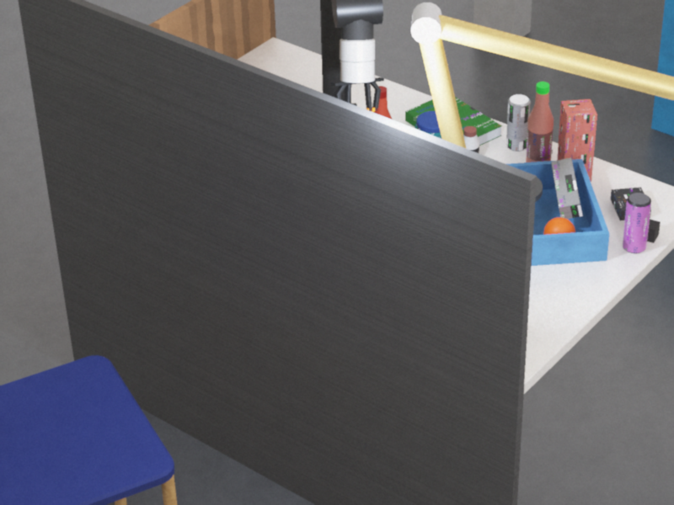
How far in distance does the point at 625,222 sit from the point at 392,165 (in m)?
0.697

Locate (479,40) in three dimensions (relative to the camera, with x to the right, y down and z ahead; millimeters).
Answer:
(276, -409, 3160)

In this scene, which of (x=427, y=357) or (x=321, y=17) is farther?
(x=321, y=17)

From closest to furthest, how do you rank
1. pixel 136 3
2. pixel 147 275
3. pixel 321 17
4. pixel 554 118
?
1. pixel 321 17
2. pixel 147 275
3. pixel 554 118
4. pixel 136 3

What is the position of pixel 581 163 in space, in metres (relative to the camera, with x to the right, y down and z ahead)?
(0.569, -0.207, 3.807)

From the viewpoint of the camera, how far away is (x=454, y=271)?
3.214m

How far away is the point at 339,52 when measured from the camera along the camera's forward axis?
12.062 feet

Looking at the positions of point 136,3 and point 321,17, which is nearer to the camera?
point 321,17

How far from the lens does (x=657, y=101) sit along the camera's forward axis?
5.174m

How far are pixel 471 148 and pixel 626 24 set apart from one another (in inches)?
83.40

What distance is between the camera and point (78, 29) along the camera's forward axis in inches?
141.68

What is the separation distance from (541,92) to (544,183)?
0.714 feet

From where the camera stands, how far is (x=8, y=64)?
223.45 inches

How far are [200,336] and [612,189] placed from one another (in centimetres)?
102.6

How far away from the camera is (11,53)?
18.822 ft

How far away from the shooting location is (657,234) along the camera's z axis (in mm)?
3688

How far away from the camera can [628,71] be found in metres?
3.180
